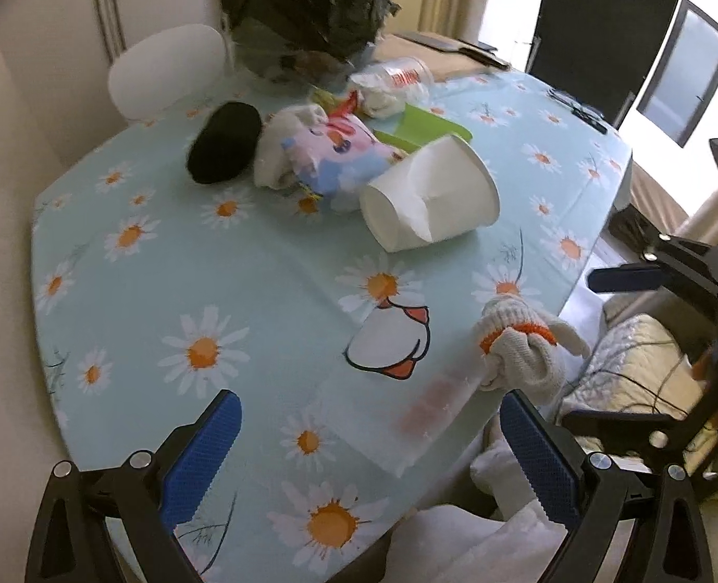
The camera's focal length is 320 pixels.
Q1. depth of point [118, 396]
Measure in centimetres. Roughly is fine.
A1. Depth: 17 centimetres.

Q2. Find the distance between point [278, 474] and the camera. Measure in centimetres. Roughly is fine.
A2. 16 centimetres, roughly.

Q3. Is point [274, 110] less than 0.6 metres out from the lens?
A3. Yep

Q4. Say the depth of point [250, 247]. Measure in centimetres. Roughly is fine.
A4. 24 centimetres.

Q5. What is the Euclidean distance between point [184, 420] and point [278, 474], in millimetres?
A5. About 70 millimetres.

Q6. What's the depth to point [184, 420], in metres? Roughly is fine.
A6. Roughly 0.17 metres from the viewpoint.

